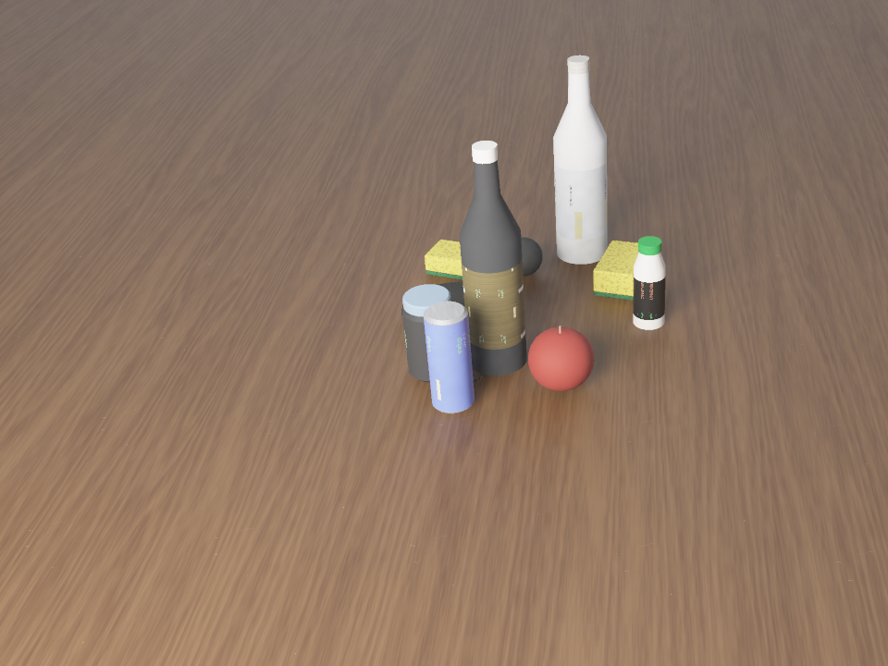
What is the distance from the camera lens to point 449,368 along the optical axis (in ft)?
4.659

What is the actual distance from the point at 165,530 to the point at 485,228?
0.509 meters

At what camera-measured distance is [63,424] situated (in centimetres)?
150.6

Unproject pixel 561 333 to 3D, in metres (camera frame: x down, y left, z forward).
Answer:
(0.001, -0.145, 1.456)

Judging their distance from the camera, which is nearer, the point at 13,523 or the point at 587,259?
the point at 13,523

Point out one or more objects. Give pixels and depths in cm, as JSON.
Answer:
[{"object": "sponge", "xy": [616, 271], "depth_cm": 165.1}]

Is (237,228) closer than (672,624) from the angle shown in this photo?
No

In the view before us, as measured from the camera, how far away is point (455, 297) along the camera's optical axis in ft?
5.541

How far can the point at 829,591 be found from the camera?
1.156 metres

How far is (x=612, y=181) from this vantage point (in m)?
2.000

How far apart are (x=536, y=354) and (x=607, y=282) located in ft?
0.839

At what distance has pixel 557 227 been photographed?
1.760 metres

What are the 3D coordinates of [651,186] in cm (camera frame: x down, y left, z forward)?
(-24.4, -34.5, 197.2)

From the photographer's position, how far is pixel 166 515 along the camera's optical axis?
133.3 centimetres

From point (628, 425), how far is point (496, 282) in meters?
0.236

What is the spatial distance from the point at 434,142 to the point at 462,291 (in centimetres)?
59.4

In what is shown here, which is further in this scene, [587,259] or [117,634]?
[587,259]

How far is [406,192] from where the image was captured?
2.026 meters
